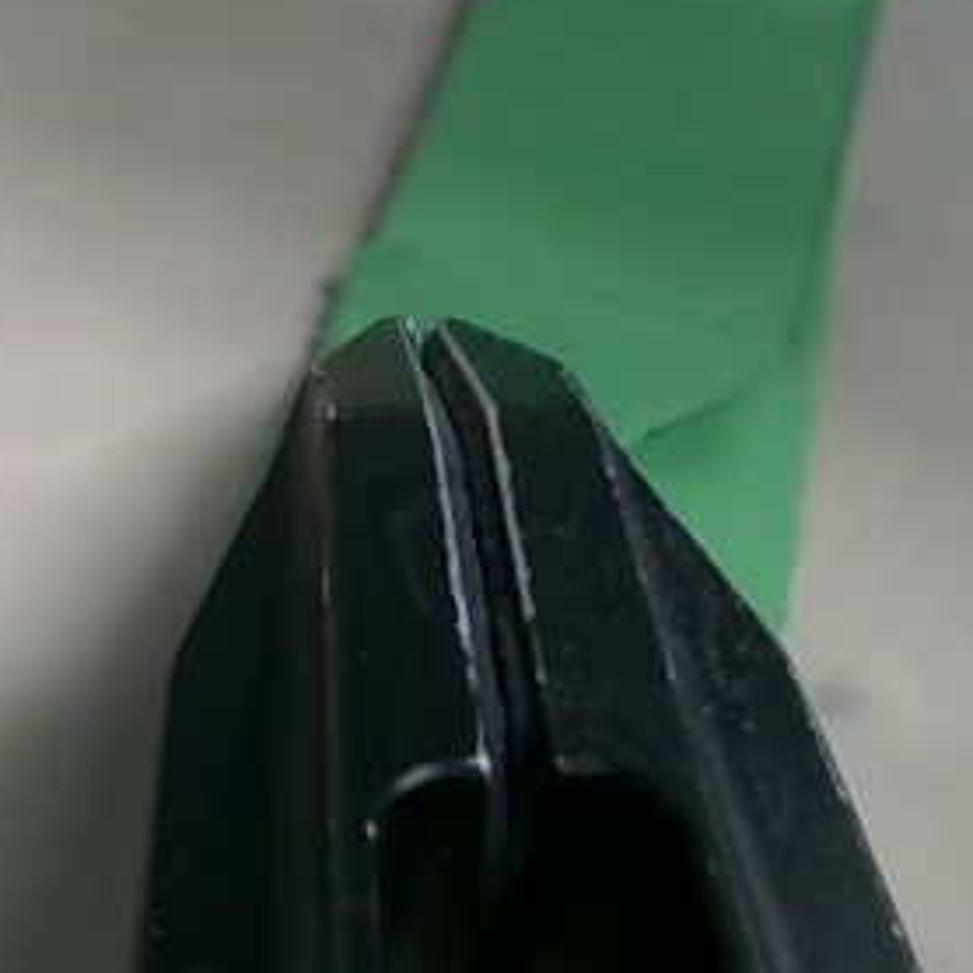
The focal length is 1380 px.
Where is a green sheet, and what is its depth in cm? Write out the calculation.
Position in the image: (617, 183)
Endpoints: (422, 131), (836, 204)
Apparent size = √((836 − 422)² + (204 − 131)²) = 420 px
Physical size ≈ 3.6 cm
Depth = focal length × physical size ÷ apparent size = 1380 × 3.6 ÷ 420 = 11.8 cm
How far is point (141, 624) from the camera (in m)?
0.09
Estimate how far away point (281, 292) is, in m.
0.10
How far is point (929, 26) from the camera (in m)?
0.13
